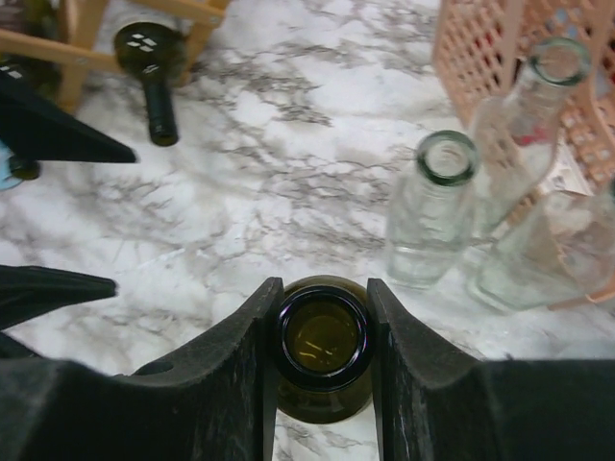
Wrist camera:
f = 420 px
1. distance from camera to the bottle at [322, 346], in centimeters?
11.4
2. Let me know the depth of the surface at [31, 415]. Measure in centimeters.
3.4
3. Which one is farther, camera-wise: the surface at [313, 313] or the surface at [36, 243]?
surface at [36, 243]
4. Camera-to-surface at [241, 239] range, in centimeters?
47.4
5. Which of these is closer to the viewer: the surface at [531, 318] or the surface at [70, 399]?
surface at [70, 399]
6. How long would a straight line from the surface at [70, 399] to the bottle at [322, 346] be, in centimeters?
8.5
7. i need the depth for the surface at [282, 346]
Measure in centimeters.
8.6
